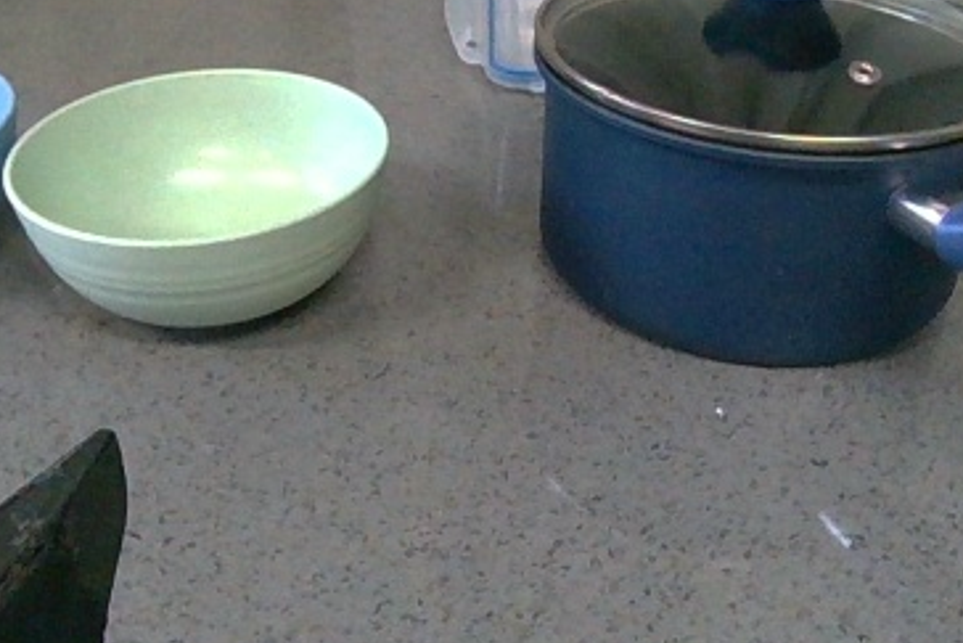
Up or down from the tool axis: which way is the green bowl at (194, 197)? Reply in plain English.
To aim directly at the green bowl at (194, 197), the end effector must shift, in its own frame, down.
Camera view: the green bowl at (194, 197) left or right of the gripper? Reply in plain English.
To bring the tool in line with the green bowl at (194, 197), nudge it left.
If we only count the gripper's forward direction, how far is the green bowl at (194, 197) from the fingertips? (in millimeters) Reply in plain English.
The approach depth from the fingertips to the green bowl at (194, 197) is about 297 mm.
